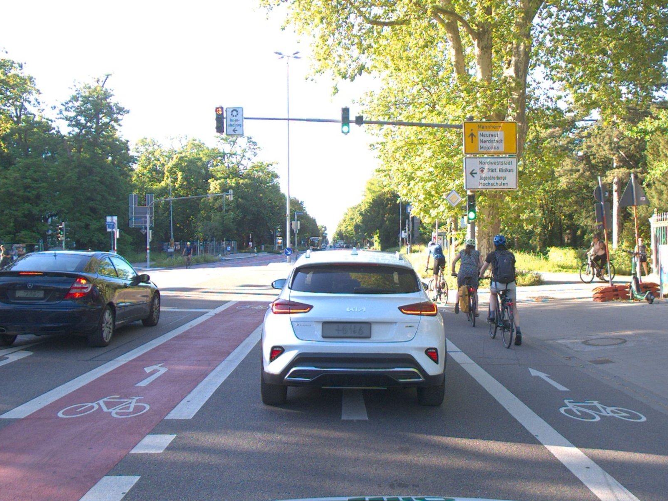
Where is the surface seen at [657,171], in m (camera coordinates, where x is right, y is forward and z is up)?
(8.70, 17.72, 2.02)

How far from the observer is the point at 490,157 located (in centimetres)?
2586

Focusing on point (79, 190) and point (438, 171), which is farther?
point (79, 190)

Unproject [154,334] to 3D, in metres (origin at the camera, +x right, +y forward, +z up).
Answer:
(-3.14, 11.99, -1.41)

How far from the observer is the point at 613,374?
8351mm

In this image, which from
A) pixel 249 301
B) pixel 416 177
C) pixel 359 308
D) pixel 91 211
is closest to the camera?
pixel 359 308

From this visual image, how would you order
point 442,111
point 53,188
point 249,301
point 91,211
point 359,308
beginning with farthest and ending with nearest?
point 91,211, point 53,188, point 442,111, point 249,301, point 359,308

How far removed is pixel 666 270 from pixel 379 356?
12.7m

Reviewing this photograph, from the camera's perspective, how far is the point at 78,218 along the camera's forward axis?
206 ft

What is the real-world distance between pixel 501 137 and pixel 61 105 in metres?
50.9

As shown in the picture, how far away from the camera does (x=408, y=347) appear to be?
19.7 feet

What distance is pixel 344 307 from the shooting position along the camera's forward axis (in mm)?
6036

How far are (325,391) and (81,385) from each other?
3.15 meters

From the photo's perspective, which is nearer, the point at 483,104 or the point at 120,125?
the point at 483,104

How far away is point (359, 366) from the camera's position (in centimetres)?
597

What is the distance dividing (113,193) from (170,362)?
60.2 metres

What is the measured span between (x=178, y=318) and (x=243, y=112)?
10.0 meters

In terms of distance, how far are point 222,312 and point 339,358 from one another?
1027 cm

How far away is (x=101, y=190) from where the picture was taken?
6519 cm

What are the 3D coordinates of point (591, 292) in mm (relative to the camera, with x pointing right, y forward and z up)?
(7477, 19244, -1160)

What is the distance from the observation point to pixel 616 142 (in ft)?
239

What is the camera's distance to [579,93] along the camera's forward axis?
69.7 ft

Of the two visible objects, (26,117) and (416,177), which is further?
(26,117)
